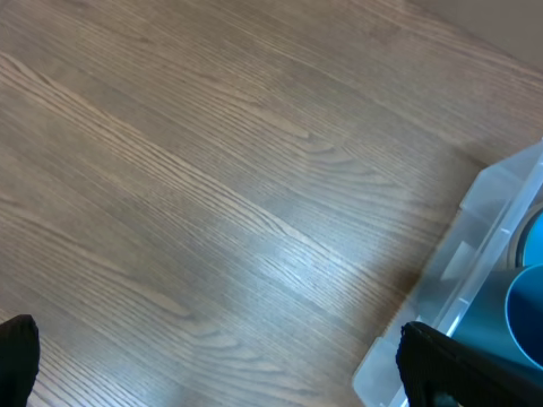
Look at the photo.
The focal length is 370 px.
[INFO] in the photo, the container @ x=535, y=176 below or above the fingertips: above
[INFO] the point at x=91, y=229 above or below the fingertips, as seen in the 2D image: above
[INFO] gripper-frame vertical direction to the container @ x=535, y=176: down
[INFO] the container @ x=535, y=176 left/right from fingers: right by 0.31 m
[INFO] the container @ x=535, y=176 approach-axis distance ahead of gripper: 0.26 m
